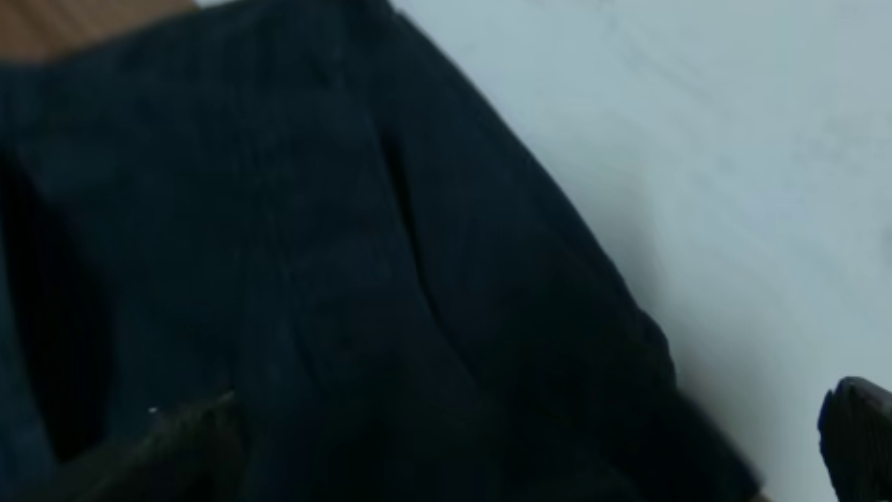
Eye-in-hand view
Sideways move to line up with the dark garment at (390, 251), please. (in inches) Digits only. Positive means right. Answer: -2.0
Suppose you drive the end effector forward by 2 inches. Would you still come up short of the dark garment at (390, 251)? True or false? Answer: true
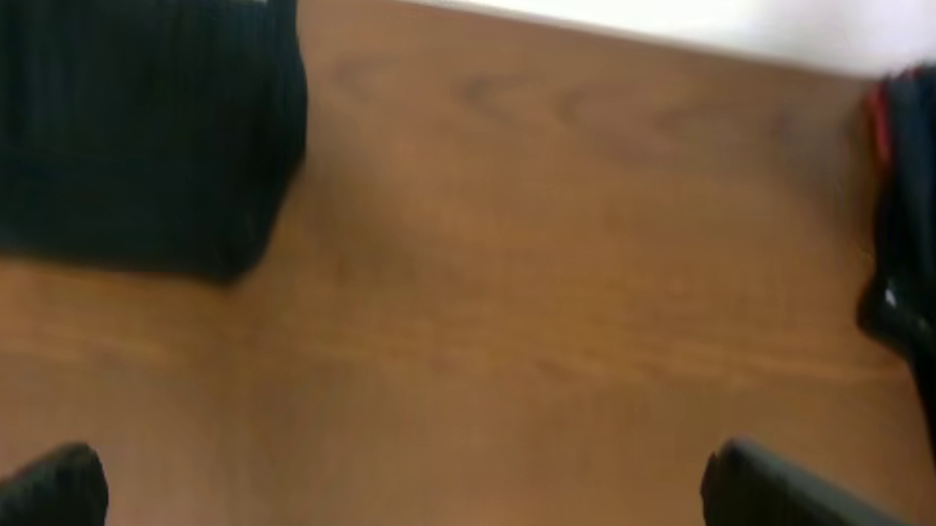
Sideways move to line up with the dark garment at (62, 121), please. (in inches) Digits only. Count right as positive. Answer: -9.1
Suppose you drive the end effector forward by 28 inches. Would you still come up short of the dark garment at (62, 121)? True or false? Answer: false
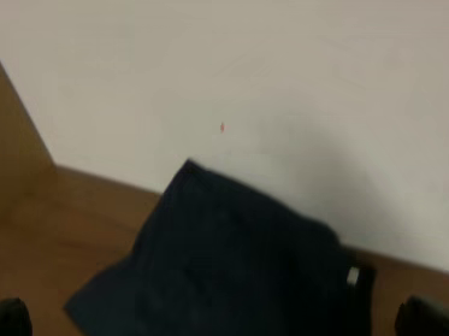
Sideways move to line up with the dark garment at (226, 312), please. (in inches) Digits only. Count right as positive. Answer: 0.5
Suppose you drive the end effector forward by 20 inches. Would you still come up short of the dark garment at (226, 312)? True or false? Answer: false
